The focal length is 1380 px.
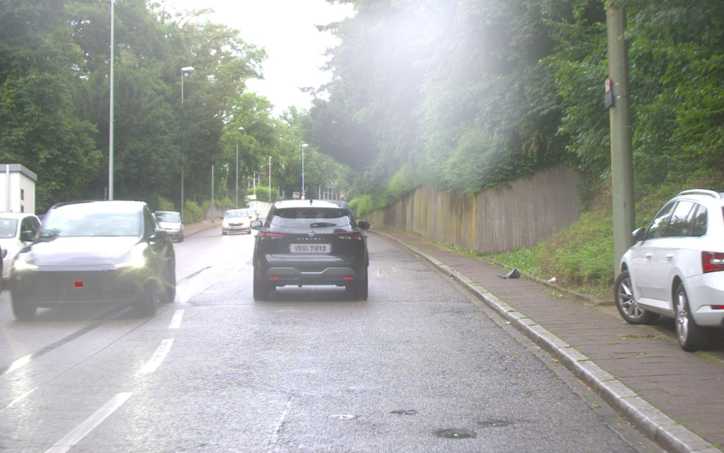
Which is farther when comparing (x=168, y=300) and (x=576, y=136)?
(x=576, y=136)

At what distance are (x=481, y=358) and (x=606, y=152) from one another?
17.1m

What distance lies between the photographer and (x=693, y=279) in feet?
42.3

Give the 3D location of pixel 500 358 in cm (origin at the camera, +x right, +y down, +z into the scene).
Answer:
(138, 130, 1371)

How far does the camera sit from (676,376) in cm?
1159

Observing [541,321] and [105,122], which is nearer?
[541,321]

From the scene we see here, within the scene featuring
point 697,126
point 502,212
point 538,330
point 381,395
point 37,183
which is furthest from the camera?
point 37,183

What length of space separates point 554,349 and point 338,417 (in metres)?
5.20

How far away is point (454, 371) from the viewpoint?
12746 mm

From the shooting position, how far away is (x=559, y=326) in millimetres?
16165

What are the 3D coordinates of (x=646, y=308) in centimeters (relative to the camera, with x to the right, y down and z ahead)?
(324, 93, 1571)

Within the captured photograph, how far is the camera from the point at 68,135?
56144mm

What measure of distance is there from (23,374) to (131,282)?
20.9ft

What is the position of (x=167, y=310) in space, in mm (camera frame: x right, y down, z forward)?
(-2730, 1167, 19340)

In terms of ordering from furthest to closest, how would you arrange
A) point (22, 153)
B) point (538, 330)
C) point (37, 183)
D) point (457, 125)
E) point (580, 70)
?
point (22, 153), point (37, 183), point (457, 125), point (580, 70), point (538, 330)

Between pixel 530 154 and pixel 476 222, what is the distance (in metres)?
4.67

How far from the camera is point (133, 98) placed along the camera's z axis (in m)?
66.6

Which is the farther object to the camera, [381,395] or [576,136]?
[576,136]

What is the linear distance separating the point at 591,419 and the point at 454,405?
1.17 m

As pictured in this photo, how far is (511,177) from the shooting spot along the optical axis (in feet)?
124

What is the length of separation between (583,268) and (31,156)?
3713 cm

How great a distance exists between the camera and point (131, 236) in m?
19.9

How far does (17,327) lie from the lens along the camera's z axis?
59.0ft
